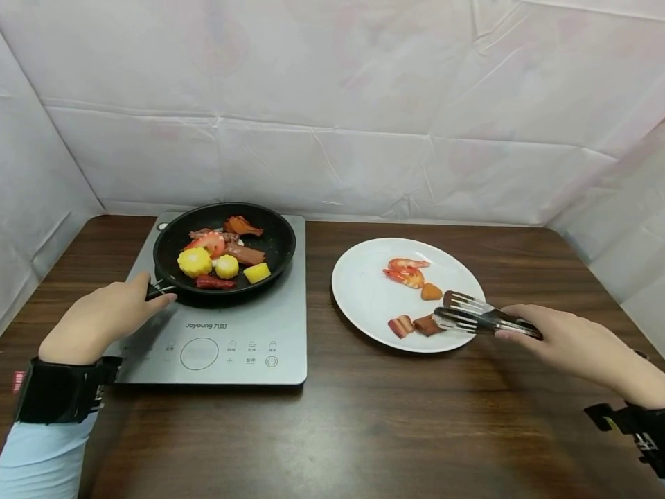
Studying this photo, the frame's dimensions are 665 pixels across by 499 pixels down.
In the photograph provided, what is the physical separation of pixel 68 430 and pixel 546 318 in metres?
0.520

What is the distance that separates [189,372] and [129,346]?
88mm

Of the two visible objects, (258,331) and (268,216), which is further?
(268,216)

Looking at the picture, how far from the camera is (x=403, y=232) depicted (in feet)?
2.359

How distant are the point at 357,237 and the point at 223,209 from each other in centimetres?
28.7

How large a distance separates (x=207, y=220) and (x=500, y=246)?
0.559 m

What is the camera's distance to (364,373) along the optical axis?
455 mm

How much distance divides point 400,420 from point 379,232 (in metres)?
0.412

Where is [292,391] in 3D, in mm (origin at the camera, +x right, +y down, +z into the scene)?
(-53, 209, 424)

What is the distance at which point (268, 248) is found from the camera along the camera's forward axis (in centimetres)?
53.1

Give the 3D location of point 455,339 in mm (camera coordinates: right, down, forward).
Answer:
(180, 146, 493)

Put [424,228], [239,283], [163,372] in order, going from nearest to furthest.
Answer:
[163,372] < [239,283] < [424,228]

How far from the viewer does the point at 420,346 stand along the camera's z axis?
0.485m

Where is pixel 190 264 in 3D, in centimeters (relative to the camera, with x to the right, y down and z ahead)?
(-20.6, 2.4, 45.1)

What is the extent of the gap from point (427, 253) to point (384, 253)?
0.261 feet

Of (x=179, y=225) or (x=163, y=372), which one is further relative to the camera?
(x=179, y=225)

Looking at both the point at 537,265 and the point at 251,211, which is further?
the point at 537,265

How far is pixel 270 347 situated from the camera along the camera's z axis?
41.5 centimetres

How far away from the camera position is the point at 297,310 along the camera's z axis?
0.458 metres

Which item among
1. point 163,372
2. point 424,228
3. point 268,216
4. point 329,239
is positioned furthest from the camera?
point 424,228

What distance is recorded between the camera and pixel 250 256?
1.625 feet

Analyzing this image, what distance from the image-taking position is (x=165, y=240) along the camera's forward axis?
1.551 ft

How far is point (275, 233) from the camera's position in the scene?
1.735ft
